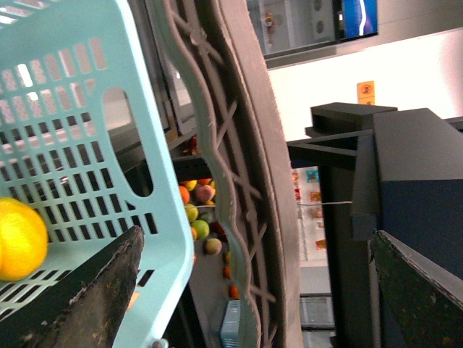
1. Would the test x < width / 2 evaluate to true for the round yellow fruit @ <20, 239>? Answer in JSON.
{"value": "yes"}
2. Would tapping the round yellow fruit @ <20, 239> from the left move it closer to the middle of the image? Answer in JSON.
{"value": "yes"}
